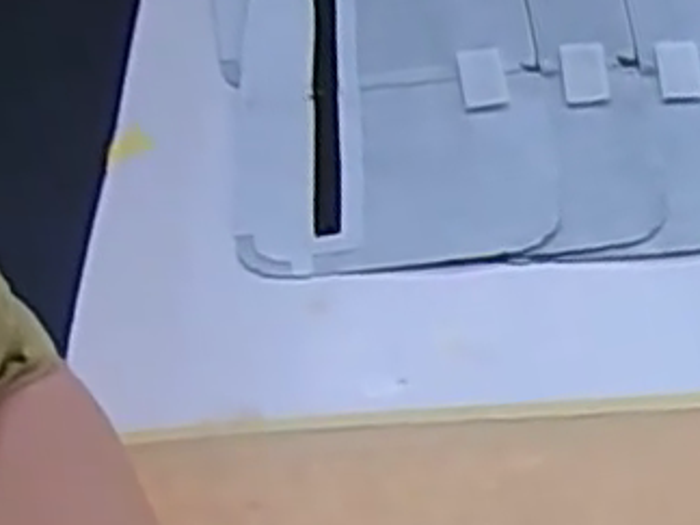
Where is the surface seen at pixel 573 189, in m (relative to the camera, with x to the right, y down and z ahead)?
(0.090, -0.030, 0.517)

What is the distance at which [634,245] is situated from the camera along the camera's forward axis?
0.498 metres

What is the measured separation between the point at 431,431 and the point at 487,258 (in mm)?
80

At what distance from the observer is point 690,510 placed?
1.390 ft

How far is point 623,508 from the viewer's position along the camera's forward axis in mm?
429

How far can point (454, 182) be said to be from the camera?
525 mm

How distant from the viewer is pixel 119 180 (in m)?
0.564

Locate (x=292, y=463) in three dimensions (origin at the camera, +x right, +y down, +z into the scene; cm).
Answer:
(-1.9, 6.9, 44.9)

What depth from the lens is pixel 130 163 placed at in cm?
56.9

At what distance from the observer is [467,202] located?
1.690ft

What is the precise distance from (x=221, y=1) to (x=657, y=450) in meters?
0.332

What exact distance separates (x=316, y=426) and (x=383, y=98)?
17.0 centimetres

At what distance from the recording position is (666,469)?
0.434 m

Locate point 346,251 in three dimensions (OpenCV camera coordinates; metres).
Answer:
(-0.001, -0.004, 0.509)

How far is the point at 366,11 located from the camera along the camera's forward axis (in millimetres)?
596

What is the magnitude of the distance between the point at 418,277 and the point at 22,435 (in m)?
0.168

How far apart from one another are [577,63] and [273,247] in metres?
0.159
